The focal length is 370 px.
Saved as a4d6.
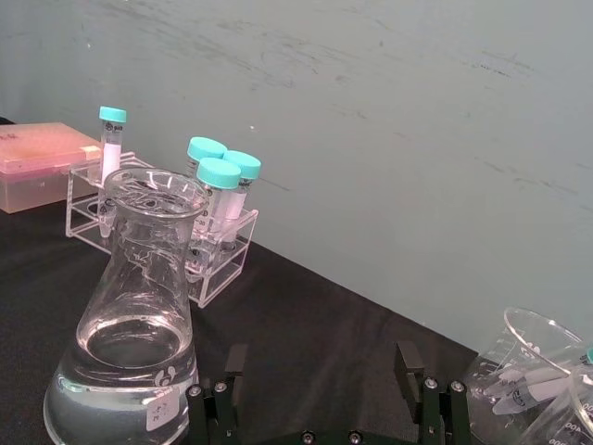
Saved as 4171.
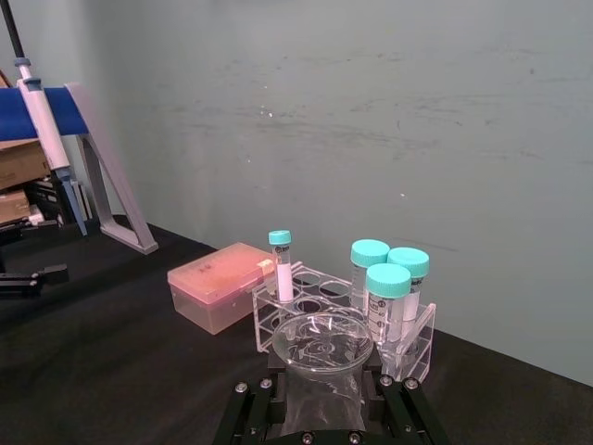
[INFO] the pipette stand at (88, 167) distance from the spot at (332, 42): 48.8 centimetres
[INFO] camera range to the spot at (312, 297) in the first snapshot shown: 39.1 centimetres
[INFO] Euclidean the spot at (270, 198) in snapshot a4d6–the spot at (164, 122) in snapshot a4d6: 27.8 centimetres
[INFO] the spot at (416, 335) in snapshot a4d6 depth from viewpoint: 39.5 centimetres
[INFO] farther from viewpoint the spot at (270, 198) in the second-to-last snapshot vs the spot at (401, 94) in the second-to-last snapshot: the spot at (270, 198) in the second-to-last snapshot
